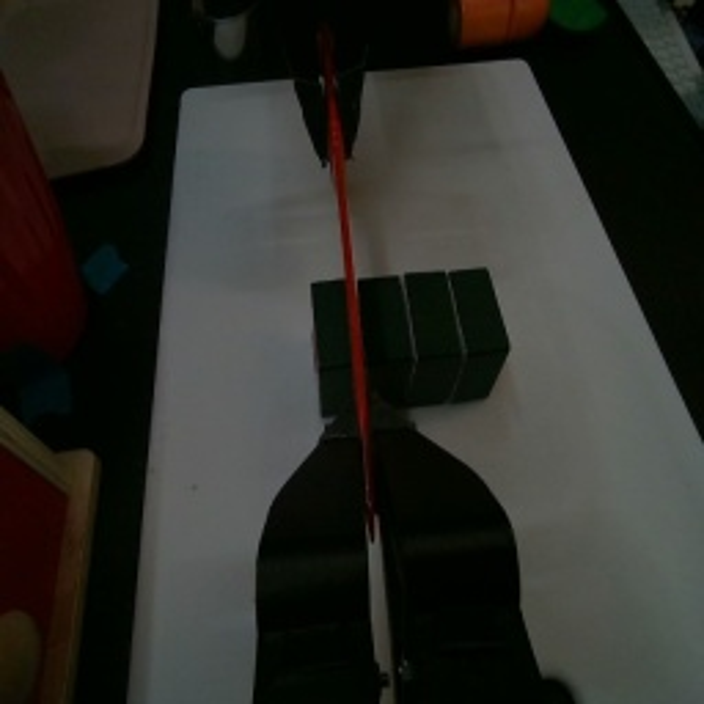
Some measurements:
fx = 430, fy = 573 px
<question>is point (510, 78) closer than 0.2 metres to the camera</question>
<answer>No.</answer>
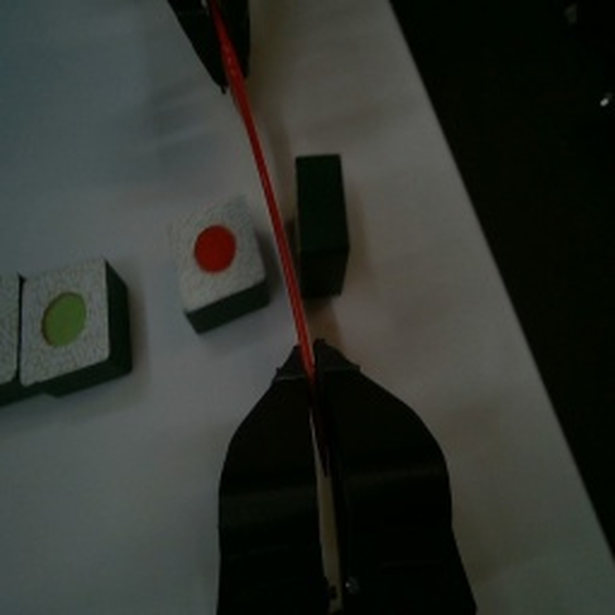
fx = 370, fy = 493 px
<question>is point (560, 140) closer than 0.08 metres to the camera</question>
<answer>No.</answer>
